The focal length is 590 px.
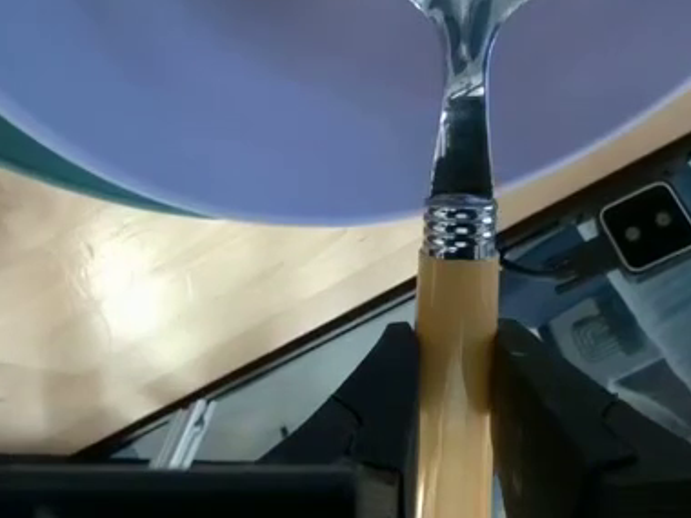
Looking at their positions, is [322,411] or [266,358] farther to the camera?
[266,358]

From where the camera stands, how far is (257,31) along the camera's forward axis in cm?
12.3

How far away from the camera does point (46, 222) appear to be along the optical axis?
22.9 cm

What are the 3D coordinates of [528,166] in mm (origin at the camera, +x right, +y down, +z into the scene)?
(44, -22, 137)

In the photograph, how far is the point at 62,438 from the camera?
425mm

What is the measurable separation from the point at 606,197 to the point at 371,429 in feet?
1.03

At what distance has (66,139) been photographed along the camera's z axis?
0.09 m

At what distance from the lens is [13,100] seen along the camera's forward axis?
8.2 centimetres

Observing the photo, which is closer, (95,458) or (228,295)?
(228,295)

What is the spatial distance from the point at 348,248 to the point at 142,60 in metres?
0.21

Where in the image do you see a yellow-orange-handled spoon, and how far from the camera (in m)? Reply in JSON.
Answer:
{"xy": [453, 271], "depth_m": 0.097}

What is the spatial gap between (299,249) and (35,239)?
11.7cm

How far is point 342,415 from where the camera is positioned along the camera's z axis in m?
0.07

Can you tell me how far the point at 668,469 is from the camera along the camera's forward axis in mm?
54

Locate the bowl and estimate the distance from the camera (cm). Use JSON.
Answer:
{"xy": [259, 71], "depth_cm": 12.3}

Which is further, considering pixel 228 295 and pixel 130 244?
pixel 228 295

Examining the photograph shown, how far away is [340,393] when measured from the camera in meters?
0.07

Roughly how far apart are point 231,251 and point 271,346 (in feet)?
0.42

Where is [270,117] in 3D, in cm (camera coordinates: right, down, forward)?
(-1.5, -2.9, 12.2)
